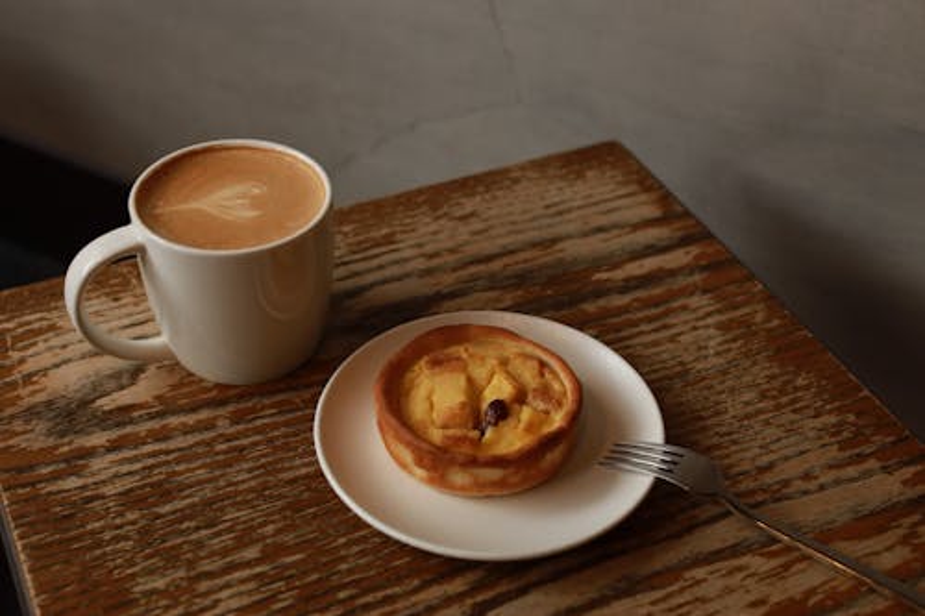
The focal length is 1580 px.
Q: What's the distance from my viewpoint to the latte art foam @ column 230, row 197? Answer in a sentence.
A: It's 711 mm away.
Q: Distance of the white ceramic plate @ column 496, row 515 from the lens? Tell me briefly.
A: Estimated at 638 mm.
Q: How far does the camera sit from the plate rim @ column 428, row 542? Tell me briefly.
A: Around 618 mm.
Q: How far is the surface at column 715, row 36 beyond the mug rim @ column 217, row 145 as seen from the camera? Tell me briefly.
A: 133 mm, approximately.
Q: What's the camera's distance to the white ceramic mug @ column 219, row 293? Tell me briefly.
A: Somewhere near 672 mm.
